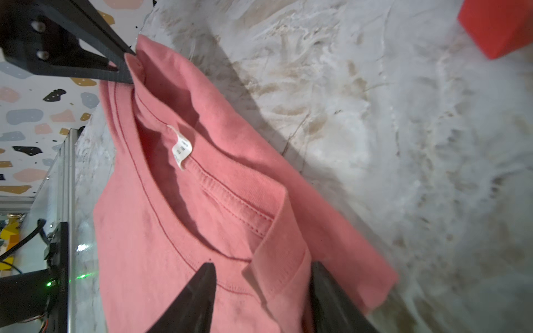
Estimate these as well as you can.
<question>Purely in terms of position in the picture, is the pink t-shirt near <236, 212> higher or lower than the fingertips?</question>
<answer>In the picture, the pink t-shirt near <236, 212> appears higher than the fingertips.</answer>
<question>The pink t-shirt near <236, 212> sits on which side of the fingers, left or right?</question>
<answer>Left, as far as I can tell.</answer>
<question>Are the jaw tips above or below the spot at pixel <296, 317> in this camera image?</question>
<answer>In the camera image, the jaw tips are above the spot at pixel <296, 317>.</answer>
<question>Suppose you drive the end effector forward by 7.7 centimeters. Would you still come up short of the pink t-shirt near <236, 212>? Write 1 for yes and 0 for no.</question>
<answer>0</answer>
